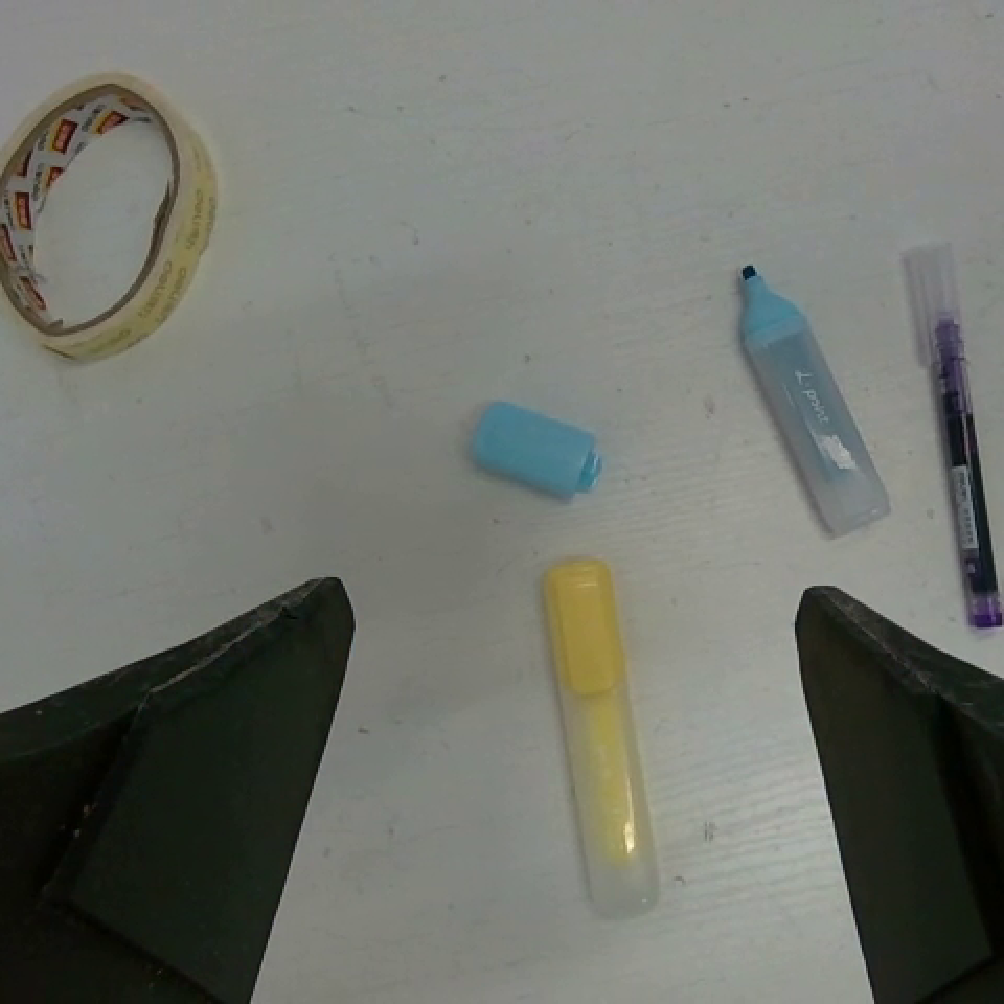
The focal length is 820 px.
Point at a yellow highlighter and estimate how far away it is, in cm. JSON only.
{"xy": [580, 590], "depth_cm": 28.0}
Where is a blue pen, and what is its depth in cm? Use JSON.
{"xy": [808, 406], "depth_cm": 28.9}
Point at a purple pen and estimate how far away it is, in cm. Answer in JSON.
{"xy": [929, 262], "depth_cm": 30.8}
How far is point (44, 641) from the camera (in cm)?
29.3
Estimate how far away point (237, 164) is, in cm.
31.4
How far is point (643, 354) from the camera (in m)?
0.305
